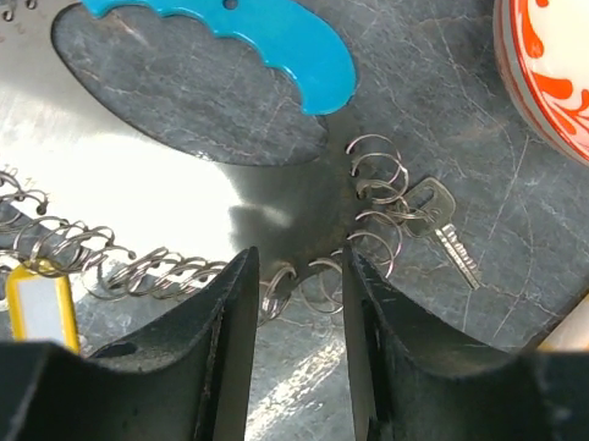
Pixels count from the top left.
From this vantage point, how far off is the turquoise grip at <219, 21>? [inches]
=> The z-distance from the camera to the turquoise grip at <219, 21> is 7 inches.
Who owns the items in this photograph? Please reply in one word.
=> Unknown
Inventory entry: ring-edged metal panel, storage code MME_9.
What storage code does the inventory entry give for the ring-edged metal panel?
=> The storage code given for the panel is MME_9.
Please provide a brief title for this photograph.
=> Metal Plate with Rings and a Key
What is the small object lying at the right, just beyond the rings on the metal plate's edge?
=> A metal key
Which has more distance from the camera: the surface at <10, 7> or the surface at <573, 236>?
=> As for the surface at <573, 236> and the surface at <10, 7>, the farther away is the surface at <573, 236>.
